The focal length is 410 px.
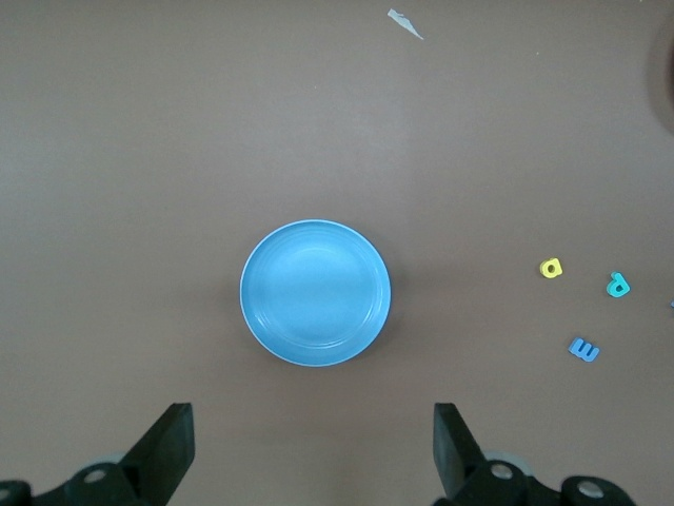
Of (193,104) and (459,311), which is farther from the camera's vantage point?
(459,311)

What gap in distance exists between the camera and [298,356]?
548 millimetres

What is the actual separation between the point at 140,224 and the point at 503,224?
0.486m

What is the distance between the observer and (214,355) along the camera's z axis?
22.42 inches

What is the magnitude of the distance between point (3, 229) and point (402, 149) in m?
0.543

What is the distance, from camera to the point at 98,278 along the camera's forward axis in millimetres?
554

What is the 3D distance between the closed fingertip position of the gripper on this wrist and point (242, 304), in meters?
0.386

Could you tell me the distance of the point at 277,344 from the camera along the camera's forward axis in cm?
54.8

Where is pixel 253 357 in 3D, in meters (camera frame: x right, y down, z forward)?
(-0.122, 0.140, 0.570)

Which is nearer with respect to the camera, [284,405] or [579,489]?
[579,489]

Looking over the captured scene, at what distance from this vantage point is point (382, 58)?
514 mm

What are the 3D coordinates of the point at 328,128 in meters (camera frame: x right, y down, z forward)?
(-0.016, -0.167, 0.526)

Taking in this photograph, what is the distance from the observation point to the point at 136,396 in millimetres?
578

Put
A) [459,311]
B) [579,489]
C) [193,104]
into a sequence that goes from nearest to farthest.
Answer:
[579,489] → [193,104] → [459,311]

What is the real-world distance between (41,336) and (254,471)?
357 millimetres

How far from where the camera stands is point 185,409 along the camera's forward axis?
0.148 m

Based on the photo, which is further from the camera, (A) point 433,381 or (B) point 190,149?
(A) point 433,381

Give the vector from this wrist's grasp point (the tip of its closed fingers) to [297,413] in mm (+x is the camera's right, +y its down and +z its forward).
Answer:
(-51, 161, 418)

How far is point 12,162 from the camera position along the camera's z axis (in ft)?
1.742

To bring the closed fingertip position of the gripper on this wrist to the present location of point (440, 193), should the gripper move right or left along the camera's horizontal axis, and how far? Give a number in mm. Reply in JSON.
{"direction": "right", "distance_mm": 143}

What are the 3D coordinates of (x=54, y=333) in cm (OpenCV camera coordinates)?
(-39.9, 10.6, 56.5)

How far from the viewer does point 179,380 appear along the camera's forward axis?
1.884ft

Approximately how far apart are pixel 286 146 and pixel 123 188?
22.4 centimetres

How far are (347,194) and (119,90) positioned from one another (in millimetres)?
321

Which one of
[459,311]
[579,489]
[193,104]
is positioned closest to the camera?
[579,489]

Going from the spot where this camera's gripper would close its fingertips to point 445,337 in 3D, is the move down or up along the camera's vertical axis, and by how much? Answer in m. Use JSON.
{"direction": "down", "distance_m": 0.049}

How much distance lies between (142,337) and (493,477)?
1.846 ft
